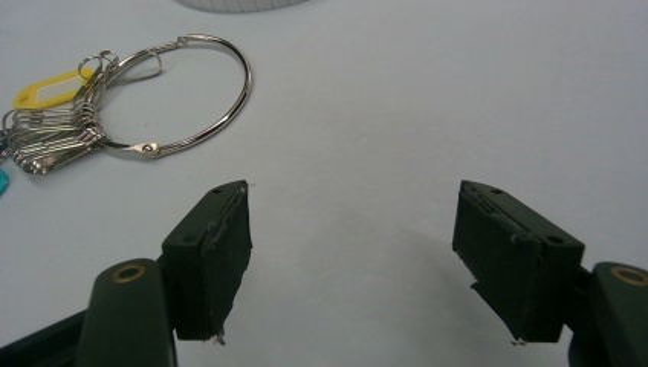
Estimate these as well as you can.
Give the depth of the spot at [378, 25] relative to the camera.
approximately 0.190 m
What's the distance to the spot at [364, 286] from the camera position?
approximately 0.116 m
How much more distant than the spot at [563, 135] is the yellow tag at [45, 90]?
approximately 0.051 m
